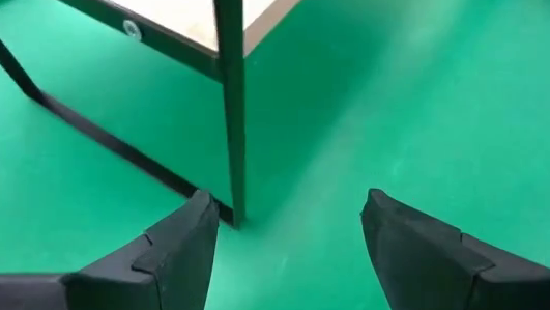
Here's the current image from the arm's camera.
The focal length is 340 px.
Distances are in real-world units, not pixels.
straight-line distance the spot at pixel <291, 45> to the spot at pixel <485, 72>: 18.0 centimeters
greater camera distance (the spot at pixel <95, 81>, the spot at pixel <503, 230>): The spot at pixel <95, 81>
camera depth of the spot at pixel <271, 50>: 31.2 centimeters
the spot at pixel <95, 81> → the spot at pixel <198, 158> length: 12.1 centimeters
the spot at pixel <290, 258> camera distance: 21.7 centimeters
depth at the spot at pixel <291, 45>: 31.7 centimeters
